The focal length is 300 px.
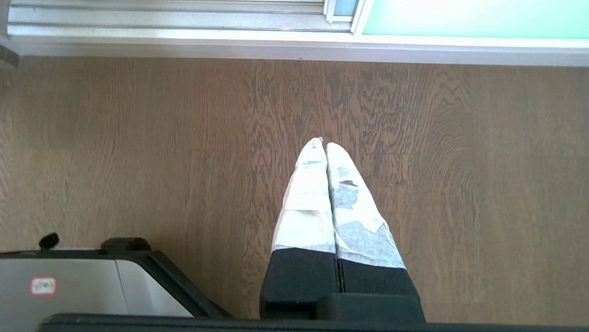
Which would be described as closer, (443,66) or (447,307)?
(447,307)

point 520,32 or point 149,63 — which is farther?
point 149,63

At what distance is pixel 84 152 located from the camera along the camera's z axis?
0.655 meters

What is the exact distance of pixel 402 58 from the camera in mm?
676

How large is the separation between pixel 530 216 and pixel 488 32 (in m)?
0.399

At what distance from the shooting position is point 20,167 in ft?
2.134

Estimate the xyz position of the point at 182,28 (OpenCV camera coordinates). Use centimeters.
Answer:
(-24.2, -29.2, 62.3)

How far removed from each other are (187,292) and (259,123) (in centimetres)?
38.1

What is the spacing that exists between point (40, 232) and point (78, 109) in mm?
279

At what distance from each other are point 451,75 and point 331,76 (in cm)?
27.7

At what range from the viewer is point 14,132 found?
0.660m

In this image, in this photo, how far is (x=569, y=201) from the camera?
2.127ft

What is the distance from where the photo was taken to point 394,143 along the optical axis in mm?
662

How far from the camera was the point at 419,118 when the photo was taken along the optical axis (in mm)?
669

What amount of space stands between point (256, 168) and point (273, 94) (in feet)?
0.568

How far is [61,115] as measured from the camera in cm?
66.6

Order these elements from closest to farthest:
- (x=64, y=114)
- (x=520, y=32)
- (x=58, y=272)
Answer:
(x=58, y=272) → (x=520, y=32) → (x=64, y=114)

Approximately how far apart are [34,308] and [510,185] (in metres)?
0.861

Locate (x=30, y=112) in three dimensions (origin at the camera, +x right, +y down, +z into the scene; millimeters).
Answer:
(-605, -125, 667)

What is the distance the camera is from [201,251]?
630 millimetres

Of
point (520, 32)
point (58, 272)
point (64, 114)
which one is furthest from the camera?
point (64, 114)

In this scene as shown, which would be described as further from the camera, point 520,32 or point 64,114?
point 64,114

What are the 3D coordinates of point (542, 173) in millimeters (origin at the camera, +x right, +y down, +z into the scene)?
(545, 13, 656)
